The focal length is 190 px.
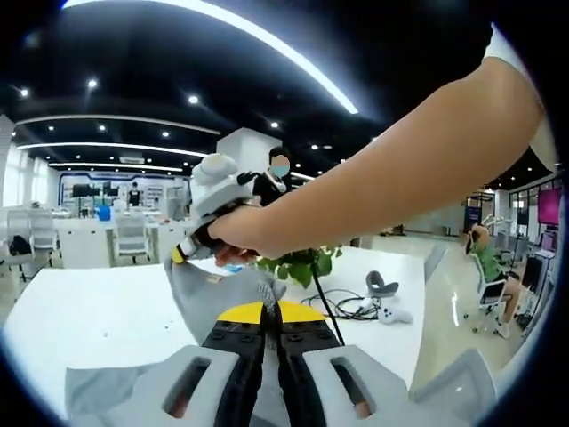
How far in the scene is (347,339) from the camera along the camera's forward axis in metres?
0.434

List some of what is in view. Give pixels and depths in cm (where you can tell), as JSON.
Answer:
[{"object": "potted plant", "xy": [297, 262], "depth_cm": 71.2}, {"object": "white table", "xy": [99, 310]}, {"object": "grey towel", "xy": [208, 297]}, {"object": "white controller", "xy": [383, 311], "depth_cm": 51.4}]

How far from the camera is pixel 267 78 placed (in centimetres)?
227.4

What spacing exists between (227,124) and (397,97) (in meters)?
3.421

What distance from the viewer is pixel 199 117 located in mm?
3190

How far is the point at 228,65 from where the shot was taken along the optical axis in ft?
6.274

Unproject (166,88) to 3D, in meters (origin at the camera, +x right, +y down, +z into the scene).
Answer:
(-1.836, -2.083, 2.105)

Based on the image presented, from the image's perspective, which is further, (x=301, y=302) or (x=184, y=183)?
(x=184, y=183)

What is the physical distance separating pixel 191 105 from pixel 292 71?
75.05 inches

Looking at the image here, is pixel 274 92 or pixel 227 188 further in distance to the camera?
pixel 274 92

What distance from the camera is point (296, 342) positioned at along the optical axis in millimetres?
67

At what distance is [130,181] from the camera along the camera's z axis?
4572mm

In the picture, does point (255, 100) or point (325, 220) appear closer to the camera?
point (325, 220)

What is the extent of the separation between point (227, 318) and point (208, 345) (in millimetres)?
24

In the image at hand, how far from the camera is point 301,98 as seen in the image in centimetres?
276.4

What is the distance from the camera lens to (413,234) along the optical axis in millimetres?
5029

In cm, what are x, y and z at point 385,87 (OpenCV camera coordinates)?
(165.7, -203.0, 208.6)

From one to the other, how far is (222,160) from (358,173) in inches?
6.68
